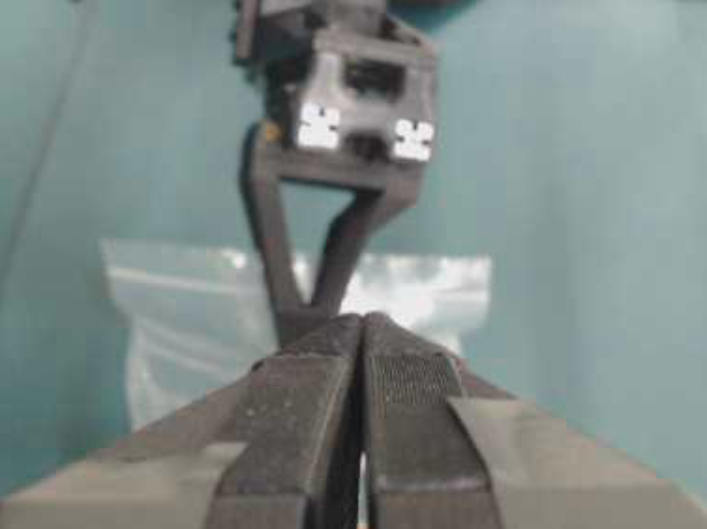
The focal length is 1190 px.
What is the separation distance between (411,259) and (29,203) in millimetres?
168

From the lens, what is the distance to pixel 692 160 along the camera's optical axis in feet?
1.875

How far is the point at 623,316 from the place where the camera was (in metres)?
0.490

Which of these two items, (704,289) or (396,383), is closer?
(396,383)

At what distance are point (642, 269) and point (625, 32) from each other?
0.193 metres

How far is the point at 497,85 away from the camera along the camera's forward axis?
23.99 inches

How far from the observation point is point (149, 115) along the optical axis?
1.884ft

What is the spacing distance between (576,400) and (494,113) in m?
0.187

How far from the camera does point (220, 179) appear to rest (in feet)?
1.779

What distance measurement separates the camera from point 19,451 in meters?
0.426

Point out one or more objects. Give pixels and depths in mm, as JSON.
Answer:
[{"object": "bag", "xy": [194, 319], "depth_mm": 477}]

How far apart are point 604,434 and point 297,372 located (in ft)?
1.140

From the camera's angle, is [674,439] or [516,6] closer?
[674,439]

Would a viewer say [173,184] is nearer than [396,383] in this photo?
No

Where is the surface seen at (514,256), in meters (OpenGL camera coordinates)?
(0.070, 0.004, -0.514)

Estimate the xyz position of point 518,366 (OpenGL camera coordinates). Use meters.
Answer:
(0.065, -0.040, -0.466)

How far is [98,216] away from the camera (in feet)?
1.704

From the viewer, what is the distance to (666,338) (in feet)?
1.581
